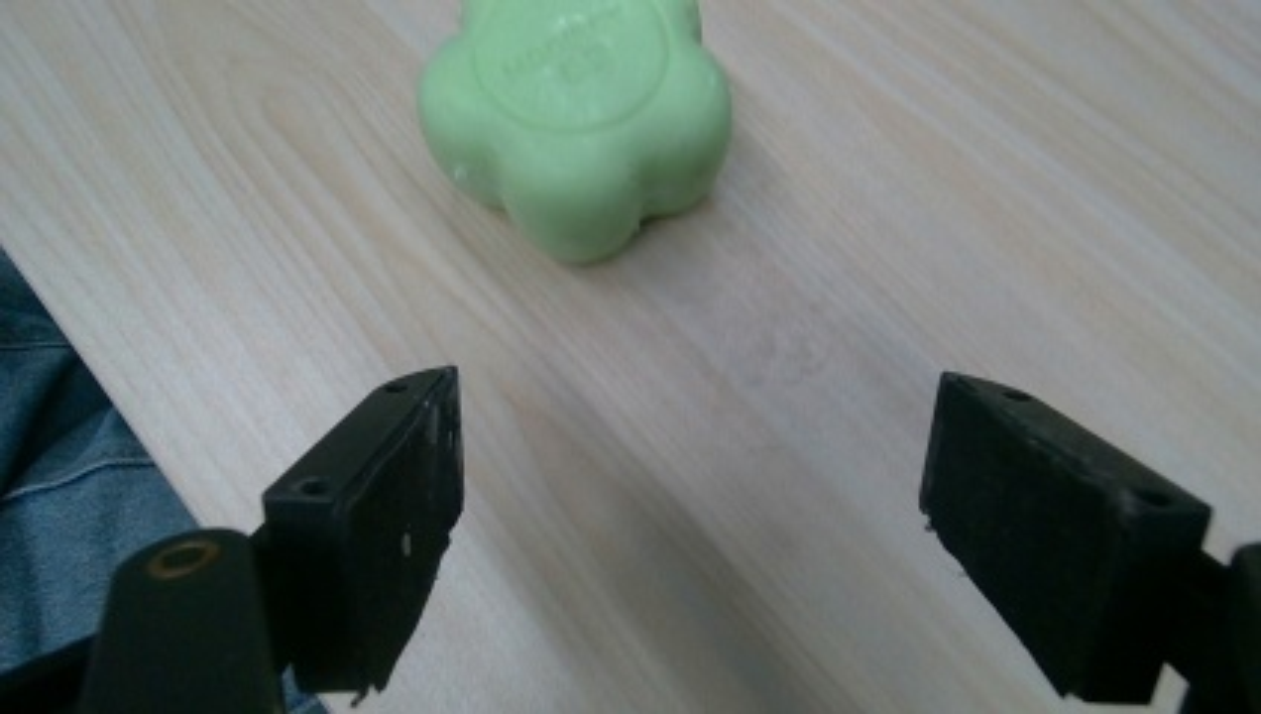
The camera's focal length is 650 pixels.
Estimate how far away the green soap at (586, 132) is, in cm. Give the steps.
Physical span ~ 6.2 cm
Opposite edges: (423, 132), (730, 132)
Apparent span = 730 - 423 = 307 px
Distance from the camera = focal length * physical span / apparent span = 650 * 6.2 / 307 = 13.1 cm
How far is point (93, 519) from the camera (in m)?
0.229
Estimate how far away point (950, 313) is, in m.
0.151
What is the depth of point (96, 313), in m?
0.150
